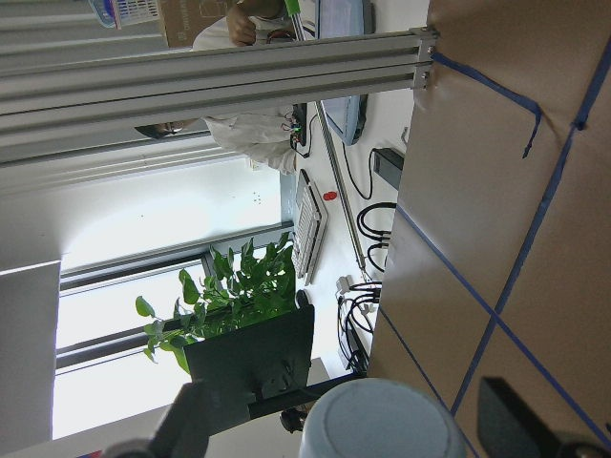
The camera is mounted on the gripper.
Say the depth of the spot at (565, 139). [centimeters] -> 39.4 centimeters
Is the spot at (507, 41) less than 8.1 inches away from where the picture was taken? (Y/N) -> N
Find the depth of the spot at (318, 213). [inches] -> 49.2 inches
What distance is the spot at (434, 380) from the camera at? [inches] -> 28.2 inches
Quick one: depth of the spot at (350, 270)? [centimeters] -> 117.0 centimeters
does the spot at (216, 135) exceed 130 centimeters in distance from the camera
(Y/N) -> Y
